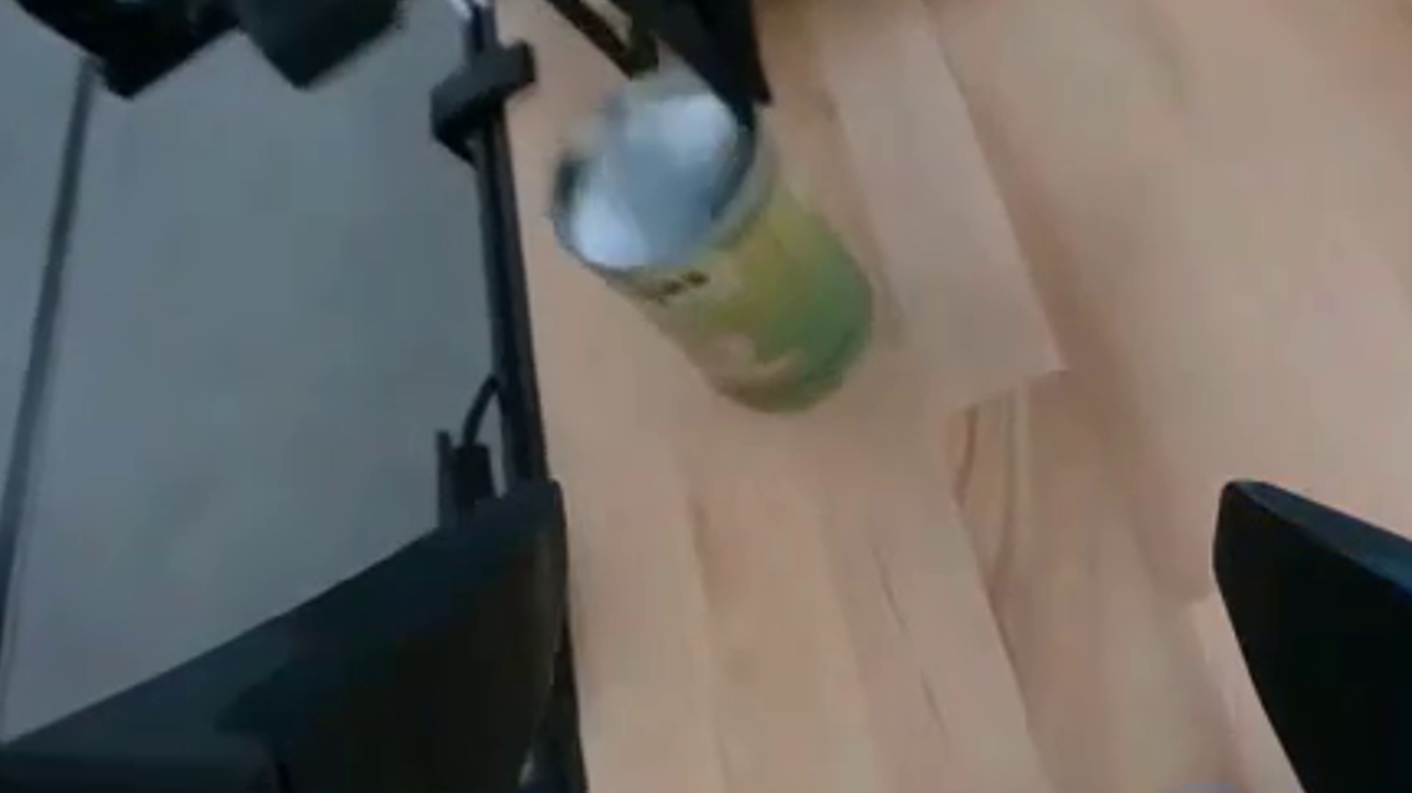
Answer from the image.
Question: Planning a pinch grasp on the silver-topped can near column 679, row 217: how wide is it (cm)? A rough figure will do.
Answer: The silver-topped can near column 679, row 217: about 6 centimetres.

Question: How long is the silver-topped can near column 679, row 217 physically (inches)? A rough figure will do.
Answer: I'd say 5 inches.

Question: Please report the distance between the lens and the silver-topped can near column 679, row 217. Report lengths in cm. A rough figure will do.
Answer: Roughly 29 centimetres.

